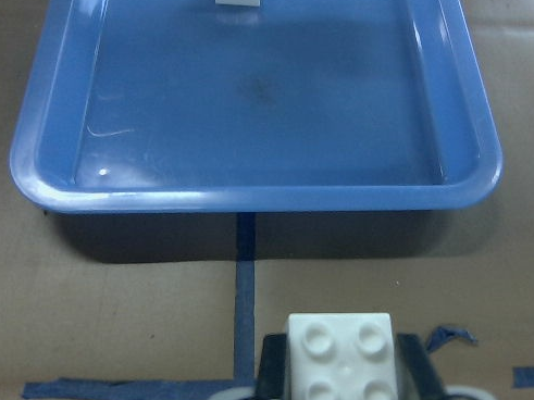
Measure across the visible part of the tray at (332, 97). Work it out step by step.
Physical size ≈ 26.2 cm
Edges: (33, 67), (476, 67)
Size in the image = 476 - 33 = 443 px
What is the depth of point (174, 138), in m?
0.306
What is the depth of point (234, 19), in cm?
36.0
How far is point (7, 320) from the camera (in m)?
0.249
